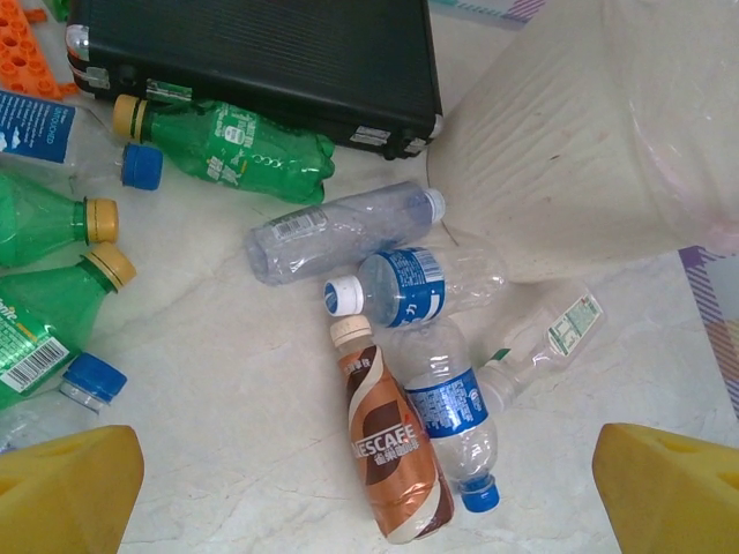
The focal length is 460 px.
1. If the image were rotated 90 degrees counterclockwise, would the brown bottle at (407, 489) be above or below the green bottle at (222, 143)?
Above
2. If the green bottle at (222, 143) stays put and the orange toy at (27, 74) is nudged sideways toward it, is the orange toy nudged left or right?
Right
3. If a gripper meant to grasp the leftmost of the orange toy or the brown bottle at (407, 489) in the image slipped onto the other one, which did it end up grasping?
The brown bottle
